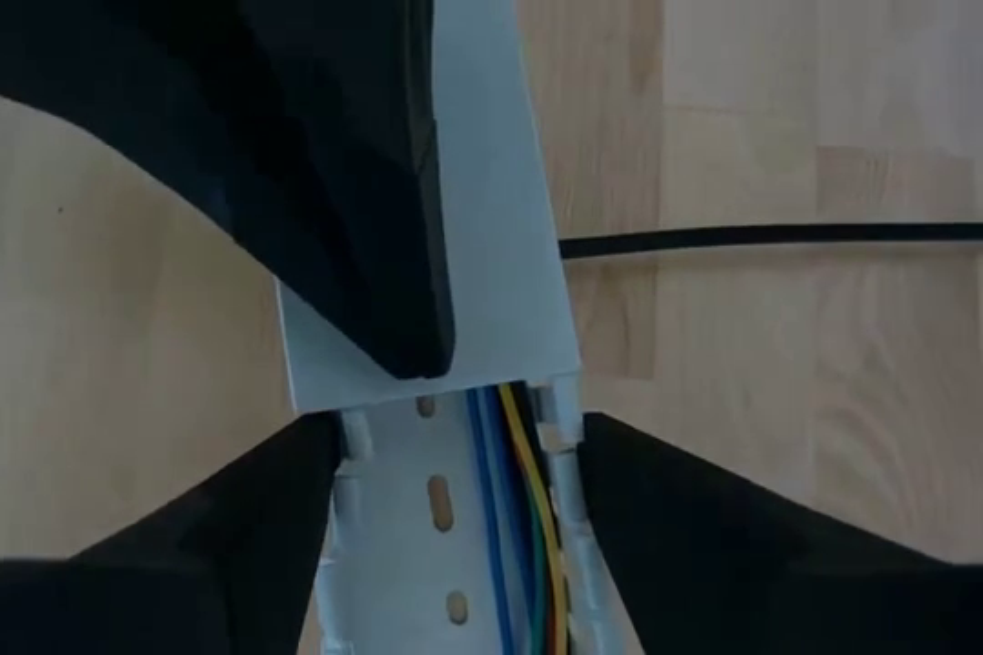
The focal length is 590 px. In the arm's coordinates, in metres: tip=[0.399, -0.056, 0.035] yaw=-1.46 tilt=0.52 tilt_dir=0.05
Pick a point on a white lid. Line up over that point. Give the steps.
White lid: at (496, 219)
Going straight down, the gripper lands at: (454, 436)
Offset right in the image: about 0.005 m
Offset up in the image: about 0.037 m
Image right, in the arm's axes = (cos(yaw), sin(yaw)) = (cos(-1.46), sin(-1.46)) = (0.111, -0.994)
Image up, in the arm's axes = (-sin(yaw), cos(yaw)) = (0.994, 0.111)
Move = offset right * image right + offset up * image up = 0.005 * (0.111, -0.994) + 0.037 * (0.994, 0.111) = (0.037, -0.001) m
Goal = tip + move = (0.399, -0.056) + (0.037, -0.001) = (0.436, -0.057) m
Distance to move = sqrt(0.037^2 + (-0.001)^2) = 0.037 m
Lined up before moving (within 0.02 m)? 0.037 >= 0.02, so no
